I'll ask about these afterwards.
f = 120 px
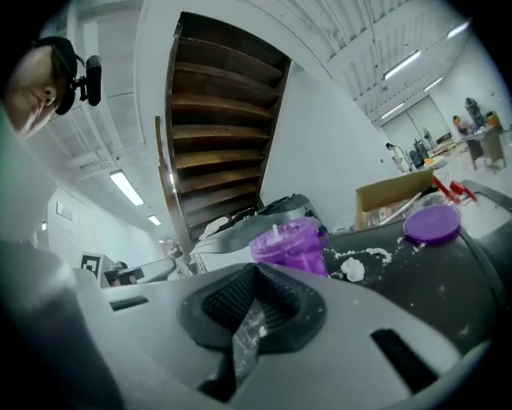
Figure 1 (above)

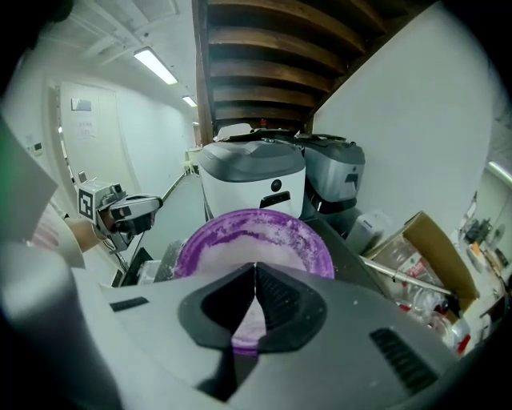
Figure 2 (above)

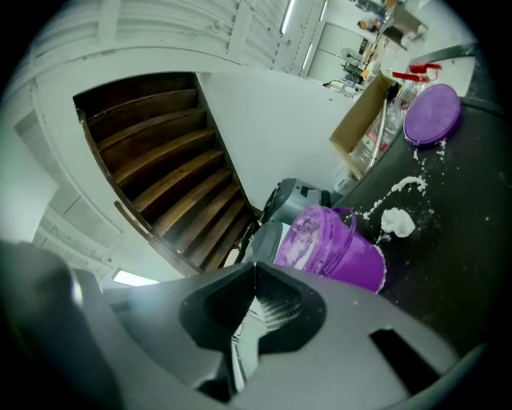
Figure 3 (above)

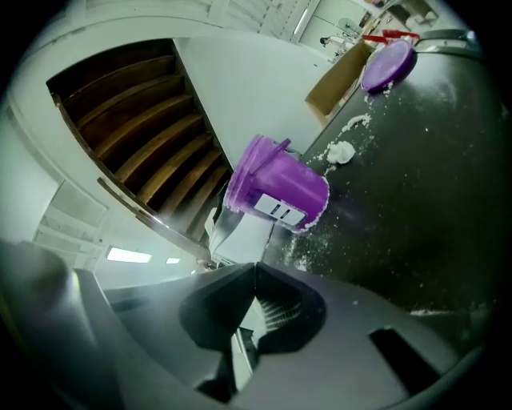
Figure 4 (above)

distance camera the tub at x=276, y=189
0.18 m
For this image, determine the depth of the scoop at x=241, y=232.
0.54 m
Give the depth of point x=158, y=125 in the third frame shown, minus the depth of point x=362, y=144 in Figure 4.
0.63 m
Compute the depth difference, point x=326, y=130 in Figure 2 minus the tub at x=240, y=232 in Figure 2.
0.96 m
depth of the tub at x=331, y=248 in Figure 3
0.12 m
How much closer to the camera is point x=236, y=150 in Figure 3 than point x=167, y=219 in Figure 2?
0.29 m
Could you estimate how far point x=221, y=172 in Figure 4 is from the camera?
1.78 m
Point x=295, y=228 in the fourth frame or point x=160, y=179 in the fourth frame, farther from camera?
point x=160, y=179 in the fourth frame
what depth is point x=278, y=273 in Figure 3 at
0.08 m
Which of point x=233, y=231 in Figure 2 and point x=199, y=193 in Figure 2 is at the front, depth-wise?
point x=233, y=231 in Figure 2
